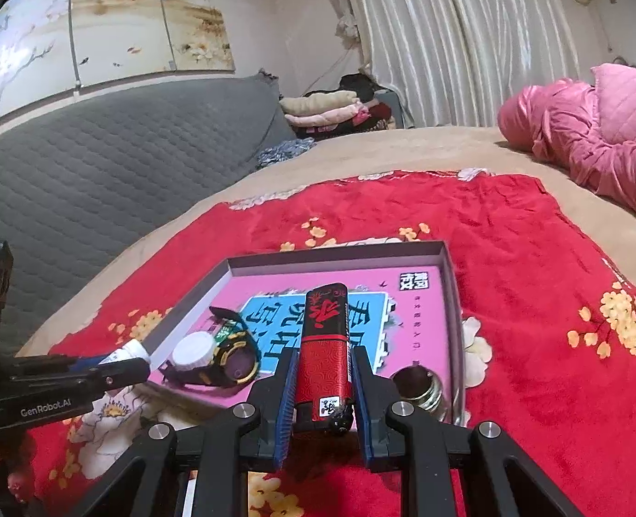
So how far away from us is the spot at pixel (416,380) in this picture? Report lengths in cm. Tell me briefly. 14.7cm or so.
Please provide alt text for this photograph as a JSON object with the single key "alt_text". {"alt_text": "A black robotic gripper holds a red and black object in front of a shallow box on a bed with a red floral cover."}
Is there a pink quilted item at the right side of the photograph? Yes, a pink quilted item is visible at the right side.
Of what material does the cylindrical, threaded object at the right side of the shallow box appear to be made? It appears to be made of shiny metal.
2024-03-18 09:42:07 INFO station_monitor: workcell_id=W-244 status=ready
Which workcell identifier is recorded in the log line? W-244
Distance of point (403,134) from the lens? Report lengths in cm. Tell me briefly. Looks like 134.3cm.
